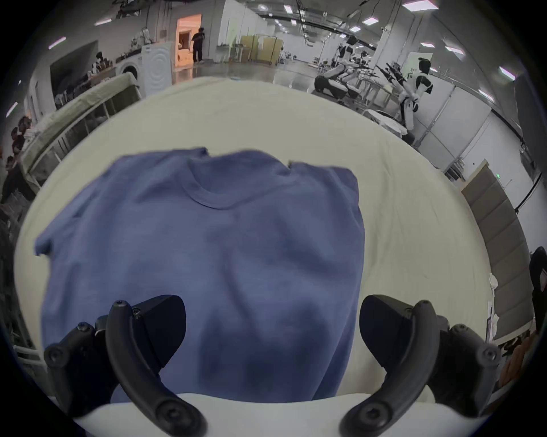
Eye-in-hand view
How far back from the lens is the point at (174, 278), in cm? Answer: 12 cm.
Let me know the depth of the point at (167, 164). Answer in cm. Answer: 19 cm.
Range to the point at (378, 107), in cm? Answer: 333 cm.
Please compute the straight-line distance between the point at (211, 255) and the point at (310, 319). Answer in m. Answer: 0.10 m.
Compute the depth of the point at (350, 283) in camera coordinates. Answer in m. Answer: 0.13 m.
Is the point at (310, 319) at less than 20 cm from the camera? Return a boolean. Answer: True
